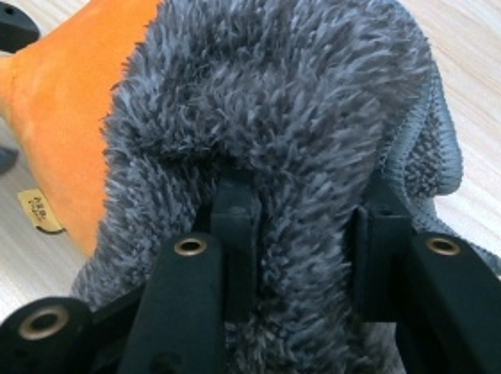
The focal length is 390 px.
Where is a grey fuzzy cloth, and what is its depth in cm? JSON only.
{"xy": [282, 82], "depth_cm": 8.0}
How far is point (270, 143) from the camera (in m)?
0.08
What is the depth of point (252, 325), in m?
0.08
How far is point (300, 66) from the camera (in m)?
0.08
